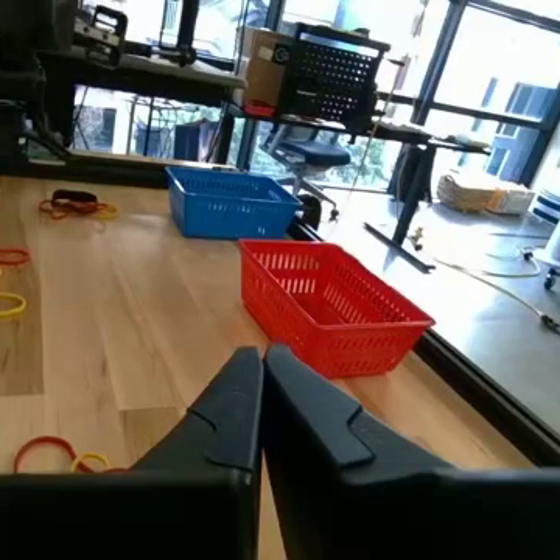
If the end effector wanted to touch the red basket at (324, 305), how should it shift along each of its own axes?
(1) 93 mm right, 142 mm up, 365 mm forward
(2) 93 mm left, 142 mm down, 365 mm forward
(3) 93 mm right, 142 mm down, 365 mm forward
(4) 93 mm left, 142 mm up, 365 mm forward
3
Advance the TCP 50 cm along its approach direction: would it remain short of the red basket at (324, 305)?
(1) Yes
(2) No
2
